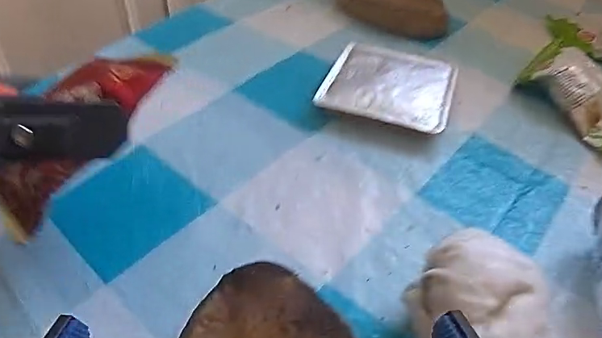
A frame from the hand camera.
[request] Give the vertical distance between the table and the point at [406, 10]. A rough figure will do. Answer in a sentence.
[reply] It's 16 mm up.
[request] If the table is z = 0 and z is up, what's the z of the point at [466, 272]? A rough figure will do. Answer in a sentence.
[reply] It's 34 mm up.
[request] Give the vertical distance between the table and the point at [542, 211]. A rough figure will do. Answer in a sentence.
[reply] Its height is 0 mm.
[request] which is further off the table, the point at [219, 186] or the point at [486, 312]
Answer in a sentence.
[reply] The point at [486, 312] is higher.
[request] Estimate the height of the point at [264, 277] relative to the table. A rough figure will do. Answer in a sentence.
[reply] It's 30 mm up.
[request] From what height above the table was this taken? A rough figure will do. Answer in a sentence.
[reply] It's 149 mm up.
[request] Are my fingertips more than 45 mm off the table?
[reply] no
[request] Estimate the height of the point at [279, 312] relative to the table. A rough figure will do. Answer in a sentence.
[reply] It's 30 mm up.
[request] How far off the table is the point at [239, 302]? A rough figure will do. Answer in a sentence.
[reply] Its height is 30 mm.
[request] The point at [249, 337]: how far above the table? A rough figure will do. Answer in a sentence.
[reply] It's 29 mm up.
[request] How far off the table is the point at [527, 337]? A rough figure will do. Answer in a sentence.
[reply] It's 29 mm up.
